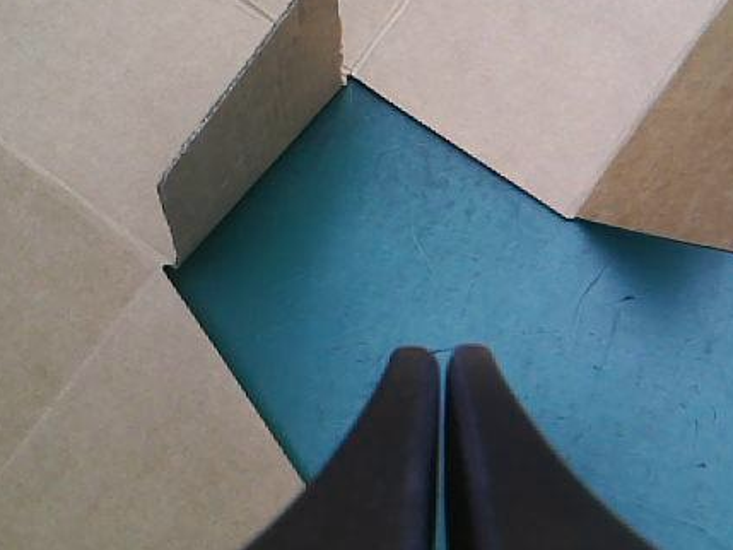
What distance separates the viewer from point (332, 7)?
0.844ft

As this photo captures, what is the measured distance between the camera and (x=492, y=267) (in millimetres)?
301

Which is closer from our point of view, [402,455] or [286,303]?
[402,455]

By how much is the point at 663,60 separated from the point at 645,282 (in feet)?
0.285

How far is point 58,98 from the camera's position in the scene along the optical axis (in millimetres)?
336

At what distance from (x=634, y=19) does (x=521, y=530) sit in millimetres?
281

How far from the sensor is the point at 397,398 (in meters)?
0.103

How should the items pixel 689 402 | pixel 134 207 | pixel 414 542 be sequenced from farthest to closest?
pixel 134 207
pixel 689 402
pixel 414 542

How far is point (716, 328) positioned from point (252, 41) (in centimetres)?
20.5

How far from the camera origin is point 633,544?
7.5 cm

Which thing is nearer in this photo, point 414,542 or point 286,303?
point 414,542

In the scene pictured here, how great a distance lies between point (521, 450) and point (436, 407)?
1.4cm

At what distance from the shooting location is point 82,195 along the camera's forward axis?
326 millimetres

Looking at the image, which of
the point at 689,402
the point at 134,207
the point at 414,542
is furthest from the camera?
the point at 134,207

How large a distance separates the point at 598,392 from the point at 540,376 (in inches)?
0.79

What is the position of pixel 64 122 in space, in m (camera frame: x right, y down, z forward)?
(-0.117, -0.060, 0.334)

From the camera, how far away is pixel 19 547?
30.0 cm

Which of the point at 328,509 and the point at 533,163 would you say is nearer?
the point at 328,509

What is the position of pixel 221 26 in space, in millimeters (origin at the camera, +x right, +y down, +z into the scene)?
(-58, -99, 335)

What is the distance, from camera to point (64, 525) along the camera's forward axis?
0.300m

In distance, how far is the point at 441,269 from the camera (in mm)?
304

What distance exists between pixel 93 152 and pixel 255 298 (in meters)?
0.087

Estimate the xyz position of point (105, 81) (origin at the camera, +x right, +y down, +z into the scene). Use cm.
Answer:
(-10.3, -7.7, 33.5)
